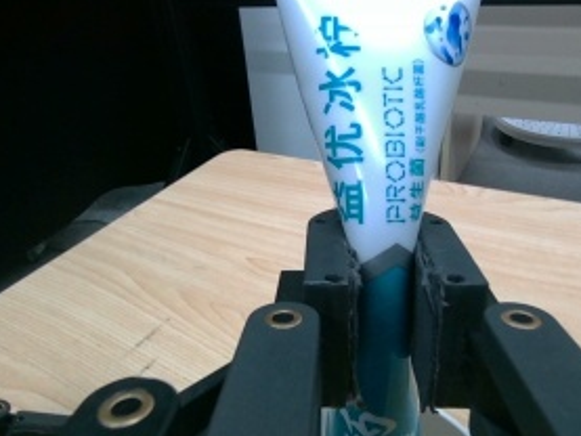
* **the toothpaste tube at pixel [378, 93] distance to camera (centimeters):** 7.8
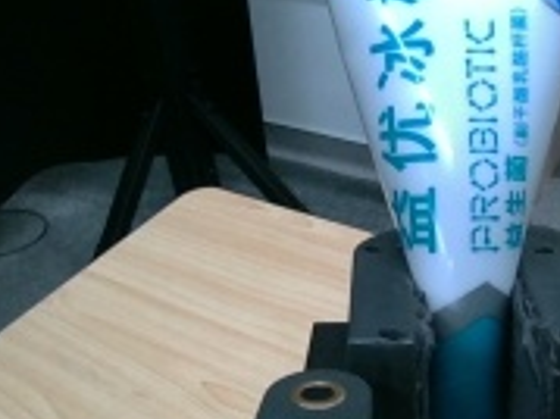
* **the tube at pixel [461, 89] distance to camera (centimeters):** 7.9
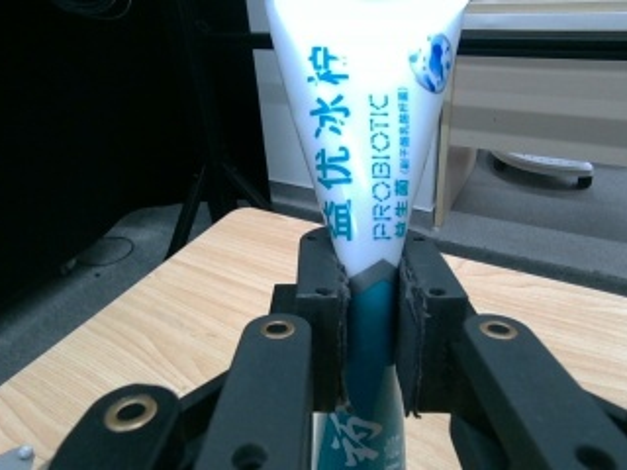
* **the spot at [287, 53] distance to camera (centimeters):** 8.0
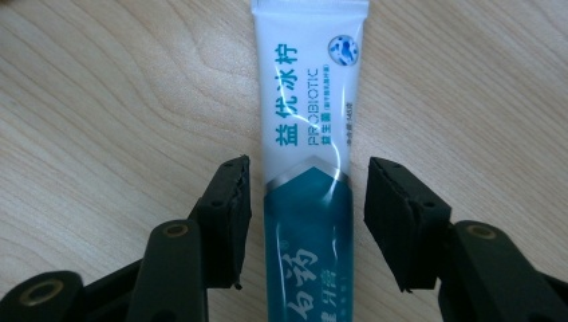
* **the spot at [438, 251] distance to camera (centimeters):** 7.1
